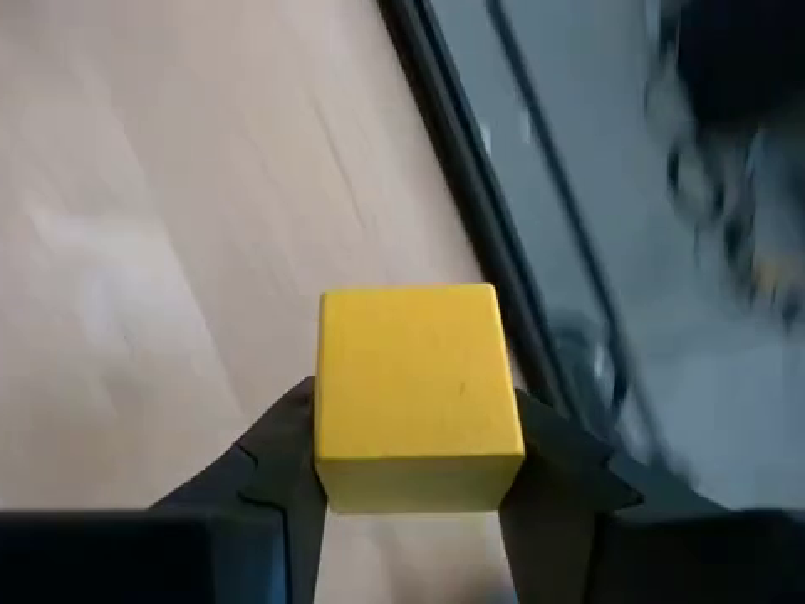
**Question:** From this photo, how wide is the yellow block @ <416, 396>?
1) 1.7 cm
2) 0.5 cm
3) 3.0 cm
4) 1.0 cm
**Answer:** 3) 3.0 cm

